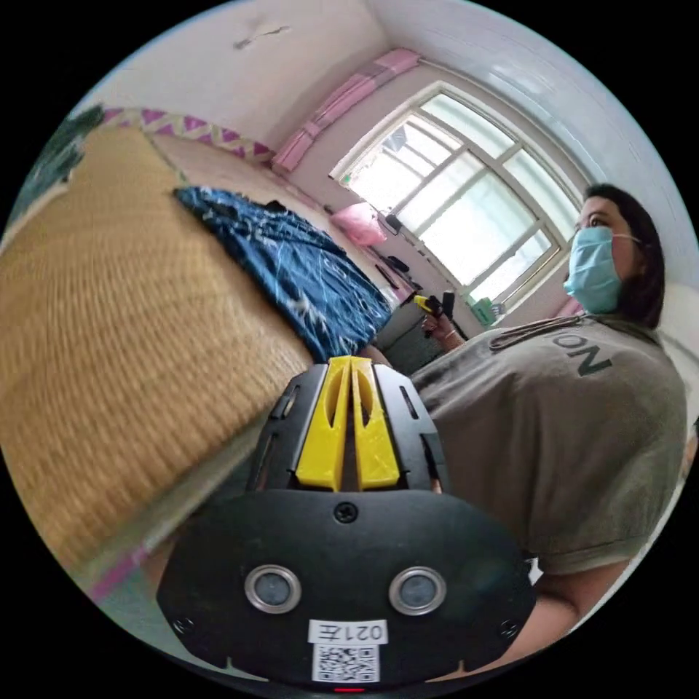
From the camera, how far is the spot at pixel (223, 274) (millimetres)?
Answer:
263 millimetres
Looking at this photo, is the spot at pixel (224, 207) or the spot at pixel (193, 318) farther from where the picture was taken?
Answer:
the spot at pixel (224, 207)
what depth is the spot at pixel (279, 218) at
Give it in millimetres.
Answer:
562 millimetres
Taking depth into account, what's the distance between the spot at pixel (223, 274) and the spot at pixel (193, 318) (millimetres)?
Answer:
115 millimetres
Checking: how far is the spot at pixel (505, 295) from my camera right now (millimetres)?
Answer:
1665 millimetres
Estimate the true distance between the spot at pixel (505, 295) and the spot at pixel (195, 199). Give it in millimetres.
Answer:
2355 millimetres
